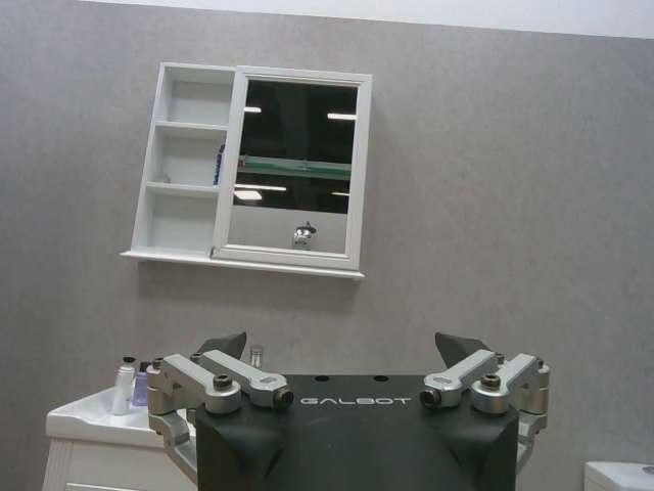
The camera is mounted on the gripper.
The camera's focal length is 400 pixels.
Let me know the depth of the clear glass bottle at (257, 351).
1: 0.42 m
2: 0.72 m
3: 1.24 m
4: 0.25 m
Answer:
3: 1.24 m
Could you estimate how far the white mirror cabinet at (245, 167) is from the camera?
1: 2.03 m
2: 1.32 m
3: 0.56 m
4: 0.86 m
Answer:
2: 1.32 m
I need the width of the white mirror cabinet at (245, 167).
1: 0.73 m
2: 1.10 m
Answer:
1: 0.73 m
